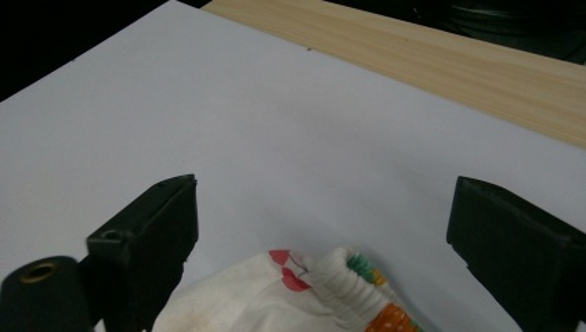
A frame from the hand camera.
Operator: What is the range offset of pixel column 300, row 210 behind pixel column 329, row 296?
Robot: About 3.8 centimeters
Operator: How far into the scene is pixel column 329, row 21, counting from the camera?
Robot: About 29.3 centimeters
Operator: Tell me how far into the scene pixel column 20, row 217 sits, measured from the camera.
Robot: About 18.6 centimeters
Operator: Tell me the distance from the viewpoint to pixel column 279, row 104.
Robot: About 20.4 centimeters
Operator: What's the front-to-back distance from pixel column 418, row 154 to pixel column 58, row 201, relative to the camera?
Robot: About 2.7 centimeters
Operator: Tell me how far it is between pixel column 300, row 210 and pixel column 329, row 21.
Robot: About 21.7 centimeters
